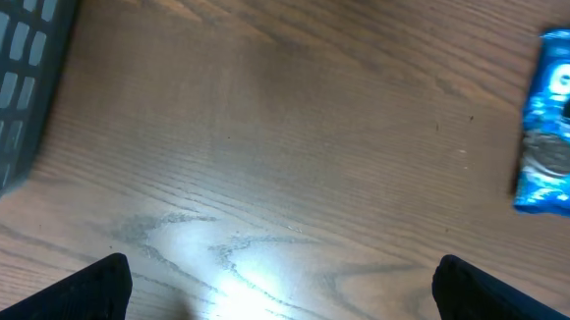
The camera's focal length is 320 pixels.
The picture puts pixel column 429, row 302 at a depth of 13.7 in.
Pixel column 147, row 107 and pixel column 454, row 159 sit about 12.5 in from each other.
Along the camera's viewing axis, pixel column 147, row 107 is 12.0 in out.
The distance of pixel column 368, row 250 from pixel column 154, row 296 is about 8.9 in.
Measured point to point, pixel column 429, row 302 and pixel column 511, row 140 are 7.7 in apart.
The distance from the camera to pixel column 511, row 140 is 13.5 in.
